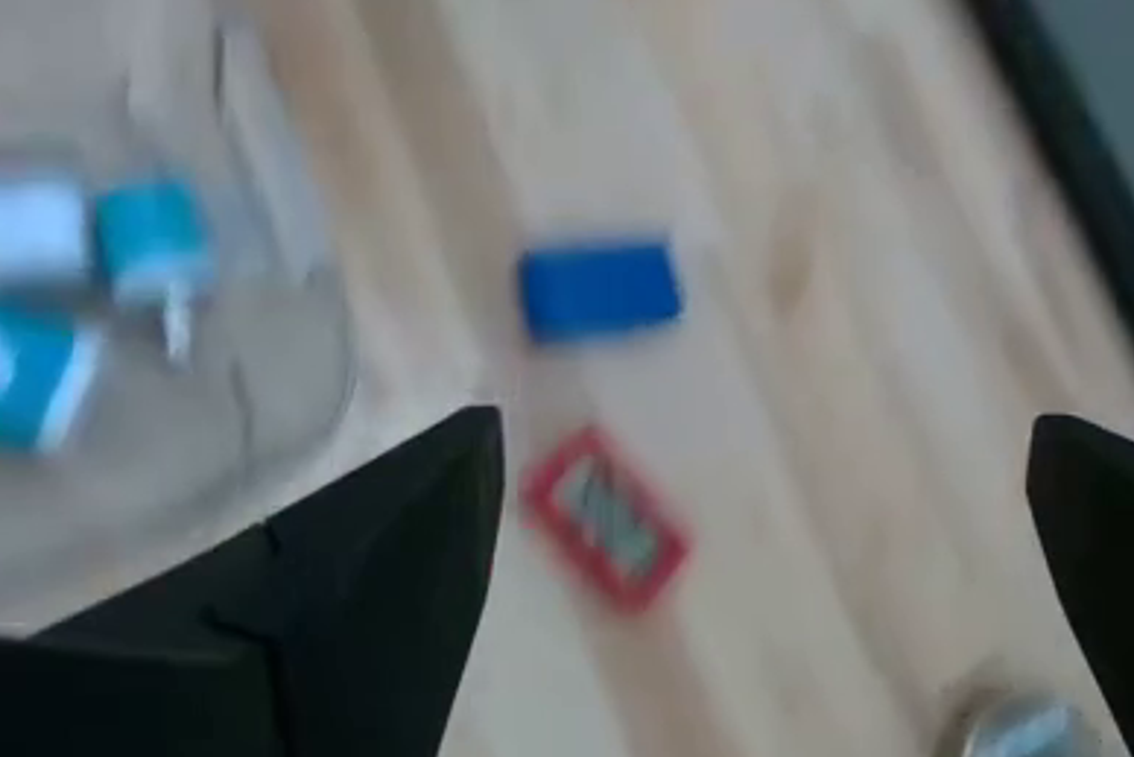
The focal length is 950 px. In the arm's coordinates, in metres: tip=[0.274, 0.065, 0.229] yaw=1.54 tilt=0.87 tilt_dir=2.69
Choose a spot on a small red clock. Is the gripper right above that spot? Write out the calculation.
Small red clock: pixel (594, 504)
Where the gripper would land: (385, 613)
Offset right in the image ≈ 0.067 m
Offset up in the image ≈ 0.039 m
Image right, in the arm's axes = (cos(yaw), sin(yaw)) = (cos(1.54), sin(1.54)) = (0.031, 1.000)
Image up, in the arm's axes = (-sin(yaw), cos(yaw)) = (-1.000, 0.031)
Move = offset right × image right + offset up × image up = 0.067 × (0.031, 1.000) + 0.039 × (-1.000, 0.031) = (-0.037, 0.068) m
New position = tip + move = (0.274, 0.065) + (-0.037, 0.068) = (0.237, 0.133) m
Length of the move = √((-0.037)² + 0.068²) = 0.077 m
Lined up (within 0.02 m)? 0.077 ≥ 0.02, so no
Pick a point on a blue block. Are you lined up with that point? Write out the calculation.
Blue block: pixel (600, 287)
Where the gripper would land: (385, 613)
Offset right in the image ≈ 0.062 m
Offset up in the image ≈ 0.122 m
Image right, in the arm's axes = (cos(yaw), sin(yaw)) = (cos(1.54), sin(1.54)) = (0.031, 1.000)
Image up, in the arm's axes = (-sin(yaw), cos(yaw)) = (-1.000, 0.031)
Move = offset right × image right + offset up × image up = 0.062 × (0.031, 1.000) + 0.122 × (-1.000, 0.031) = (-0.120, 0.066) m
New position = tip + move = (0.274, 0.065) + (-0.120, 0.066) = (0.154, 0.131) m
Length of the move = √((-0.120)² + 0.066²) = 0.137 m
Lined up (within 0.02 m)? 0.137 ≥ 0.02, so no
